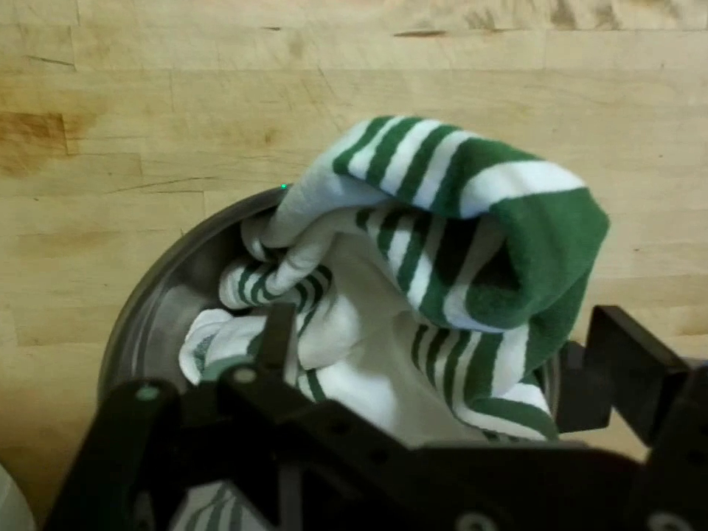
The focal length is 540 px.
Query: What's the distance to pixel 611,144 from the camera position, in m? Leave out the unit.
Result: 0.367
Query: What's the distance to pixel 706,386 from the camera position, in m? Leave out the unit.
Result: 0.114
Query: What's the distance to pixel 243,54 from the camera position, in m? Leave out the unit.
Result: 0.315
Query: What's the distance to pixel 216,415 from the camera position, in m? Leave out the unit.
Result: 0.111
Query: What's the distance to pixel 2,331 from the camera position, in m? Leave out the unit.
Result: 0.329
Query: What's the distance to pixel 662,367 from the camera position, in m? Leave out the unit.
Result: 0.127
